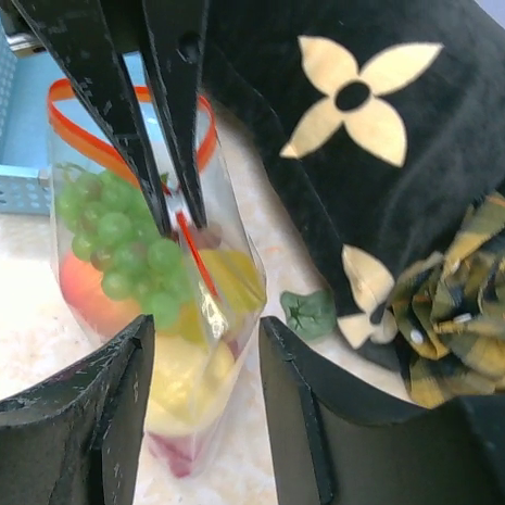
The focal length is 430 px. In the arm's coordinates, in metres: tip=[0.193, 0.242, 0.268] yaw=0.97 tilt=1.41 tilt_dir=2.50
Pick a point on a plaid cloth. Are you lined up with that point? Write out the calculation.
Plaid cloth: pixel (480, 310)
Going straight down, the gripper lands at: (135, 434)
Gap right in the picture ≈ 0.229 m
Gap up in the picture ≈ 0.069 m
Picture right, in the arm's axes = (cos(yaw), sin(yaw)) = (cos(0.97), sin(0.97)) = (0.565, 0.825)
Picture up, in the arm's axes = (-sin(yaw), cos(yaw)) = (-0.825, 0.565)
Move = gap right × picture right + gap up × picture up = 0.229 × (0.565, 0.825) + 0.069 × (-0.825, 0.565) = (0.072, 0.228) m
New position = tip + move = (0.193, 0.242) + (0.072, 0.228) = (0.265, 0.470) m
Length of the move = √(0.072² + 0.228²) = 0.239 m
Lined up (within 0.02 m)? 0.239 ≥ 0.02, so no
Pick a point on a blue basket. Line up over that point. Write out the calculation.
Blue basket: pixel (4, 140)
Going straight down, the gripper lands at: (135, 434)
Gap right in the picture ≈ -0.170 m
Gap up in the picture ≈ 0.291 m
Picture right, in the arm's axes = (cos(yaw), sin(yaw)) = (cos(0.97), sin(0.97)) = (0.565, 0.825)
Picture up, in the arm's axes = (-sin(yaw), cos(yaw)) = (-0.825, 0.565)
Move = gap right × picture right + gap up × picture up = -0.170 × (0.565, 0.825) + 0.291 × (-0.825, 0.565) = (-0.336, 0.024) m
New position = tip + move = (0.193, 0.242) + (-0.336, 0.024) = (-0.143, 0.266) m
Length of the move = √((-0.336)² + 0.024²) = 0.337 m
Lined up already (within 0.02 m)? 0.337 ≥ 0.02, so no
